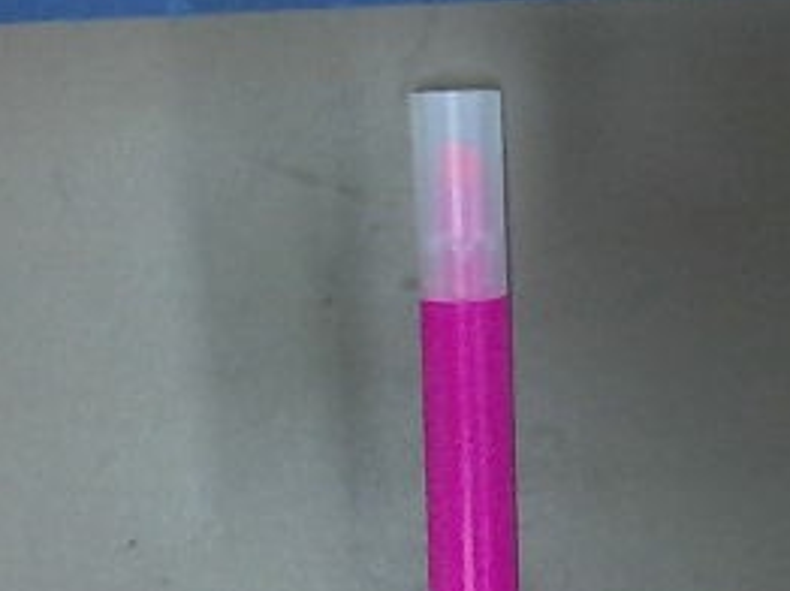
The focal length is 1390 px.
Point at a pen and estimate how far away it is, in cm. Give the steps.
Location: (456, 125)
Endpoints: (426, 471), (513, 468)
Size in pixels = √((513 - 426)² + (471 - 468)²) = 87 px
Real size ≈ 1.4 cm
Depth = focal length · real size / size in pixels = 1390 · 1.4 / 87 = 22.4 cm
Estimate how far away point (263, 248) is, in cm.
24.1
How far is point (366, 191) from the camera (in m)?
0.239
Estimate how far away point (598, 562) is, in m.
0.246
